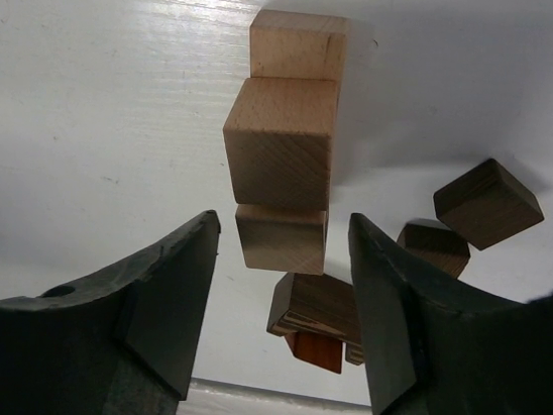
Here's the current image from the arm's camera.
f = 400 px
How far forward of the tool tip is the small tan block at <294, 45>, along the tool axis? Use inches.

1.0 inches

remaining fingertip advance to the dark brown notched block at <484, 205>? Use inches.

0.3 inches

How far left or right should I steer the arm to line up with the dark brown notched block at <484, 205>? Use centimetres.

right: 7.9 centimetres

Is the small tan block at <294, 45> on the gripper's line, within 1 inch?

no

